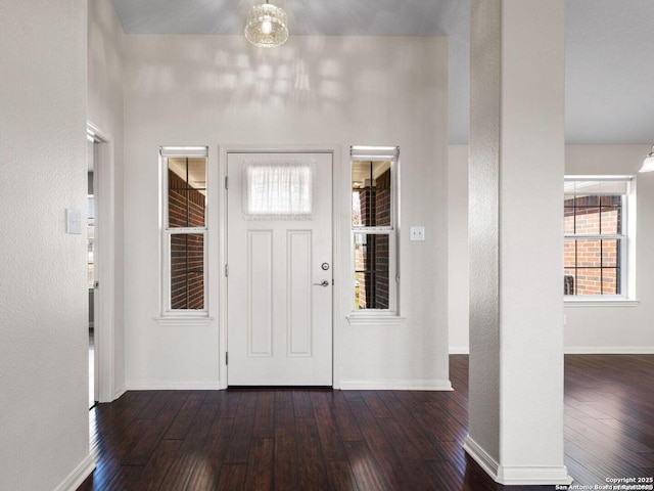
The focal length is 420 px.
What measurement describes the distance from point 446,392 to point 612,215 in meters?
3.22

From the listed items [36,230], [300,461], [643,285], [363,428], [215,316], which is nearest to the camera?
[36,230]

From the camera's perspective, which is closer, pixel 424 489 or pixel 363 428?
pixel 424 489

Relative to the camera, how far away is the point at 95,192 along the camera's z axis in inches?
128

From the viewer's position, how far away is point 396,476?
2.18 meters

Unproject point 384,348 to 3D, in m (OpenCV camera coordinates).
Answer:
(0.49, 0.87, 3.60)

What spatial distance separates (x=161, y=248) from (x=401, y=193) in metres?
2.08

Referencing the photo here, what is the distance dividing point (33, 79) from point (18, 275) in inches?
32.9

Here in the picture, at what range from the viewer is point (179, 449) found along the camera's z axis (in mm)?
2459

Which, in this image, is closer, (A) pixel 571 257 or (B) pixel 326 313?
(B) pixel 326 313

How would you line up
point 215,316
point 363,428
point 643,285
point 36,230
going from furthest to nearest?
1. point 643,285
2. point 215,316
3. point 363,428
4. point 36,230

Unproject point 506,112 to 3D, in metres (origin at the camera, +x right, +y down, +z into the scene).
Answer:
(0.90, -0.67, 2.12)

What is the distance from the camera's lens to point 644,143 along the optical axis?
482 cm

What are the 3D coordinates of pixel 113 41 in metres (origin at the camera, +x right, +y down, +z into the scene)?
(-1.68, -1.61, 3.35)

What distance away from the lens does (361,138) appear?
142 inches

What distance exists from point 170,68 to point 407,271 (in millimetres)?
2629

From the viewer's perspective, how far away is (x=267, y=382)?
11.8 feet

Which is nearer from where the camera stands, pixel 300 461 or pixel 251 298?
pixel 300 461

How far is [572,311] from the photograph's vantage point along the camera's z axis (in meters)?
4.88

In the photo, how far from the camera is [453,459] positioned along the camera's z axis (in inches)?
92.7

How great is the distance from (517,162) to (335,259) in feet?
5.93

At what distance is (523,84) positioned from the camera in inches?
83.4

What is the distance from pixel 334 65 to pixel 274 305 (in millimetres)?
2094
